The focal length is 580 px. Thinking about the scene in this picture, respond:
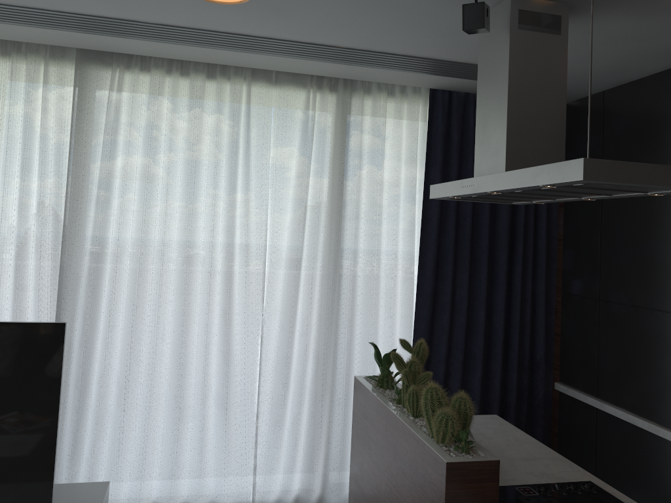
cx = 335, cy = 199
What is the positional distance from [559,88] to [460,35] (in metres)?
0.60

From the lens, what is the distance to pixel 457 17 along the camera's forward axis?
2.42 meters

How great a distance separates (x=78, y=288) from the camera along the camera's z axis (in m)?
3.17

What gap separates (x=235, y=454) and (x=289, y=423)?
0.34m

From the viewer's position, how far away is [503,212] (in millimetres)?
3653

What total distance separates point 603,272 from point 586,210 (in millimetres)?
394

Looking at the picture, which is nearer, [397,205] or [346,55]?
[346,55]

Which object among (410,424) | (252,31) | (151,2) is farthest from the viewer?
(252,31)

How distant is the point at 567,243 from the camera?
366cm

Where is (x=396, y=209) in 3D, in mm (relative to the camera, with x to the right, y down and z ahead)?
(377, 58, 3562)

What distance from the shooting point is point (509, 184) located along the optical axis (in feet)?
6.25

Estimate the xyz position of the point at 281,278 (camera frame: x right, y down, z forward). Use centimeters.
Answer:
(-32, 46, 343)

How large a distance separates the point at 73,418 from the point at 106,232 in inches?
39.3

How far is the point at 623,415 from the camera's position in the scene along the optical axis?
3061 millimetres

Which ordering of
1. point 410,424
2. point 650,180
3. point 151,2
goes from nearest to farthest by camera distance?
1. point 650,180
2. point 410,424
3. point 151,2

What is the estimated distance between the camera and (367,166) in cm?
359

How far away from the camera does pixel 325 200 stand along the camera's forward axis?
352 centimetres

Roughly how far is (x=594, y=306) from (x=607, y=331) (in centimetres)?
16

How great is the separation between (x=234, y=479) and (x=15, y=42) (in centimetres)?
270

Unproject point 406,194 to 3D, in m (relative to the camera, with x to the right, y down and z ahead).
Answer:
(0.44, -0.03, 3.60)

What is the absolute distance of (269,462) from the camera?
10.9ft

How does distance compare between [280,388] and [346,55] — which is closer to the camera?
[346,55]

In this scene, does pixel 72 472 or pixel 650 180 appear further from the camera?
pixel 72 472
